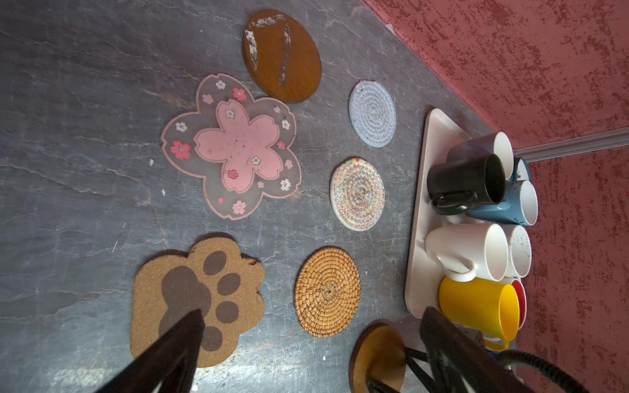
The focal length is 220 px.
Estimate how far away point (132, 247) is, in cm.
20.3
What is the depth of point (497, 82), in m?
0.510
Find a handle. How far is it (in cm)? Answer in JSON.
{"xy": [448, 205], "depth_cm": 38.7}
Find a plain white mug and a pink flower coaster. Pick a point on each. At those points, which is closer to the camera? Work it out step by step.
Plain white mug: pixel (468, 249), depth ~ 34.2 cm
Pink flower coaster: pixel (228, 142), depth ~ 25.2 cm
Compare the depths: 25.2 < 34.2
Closer: pink flower coaster
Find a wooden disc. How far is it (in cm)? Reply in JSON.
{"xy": [280, 53], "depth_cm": 28.6}
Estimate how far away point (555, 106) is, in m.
0.537
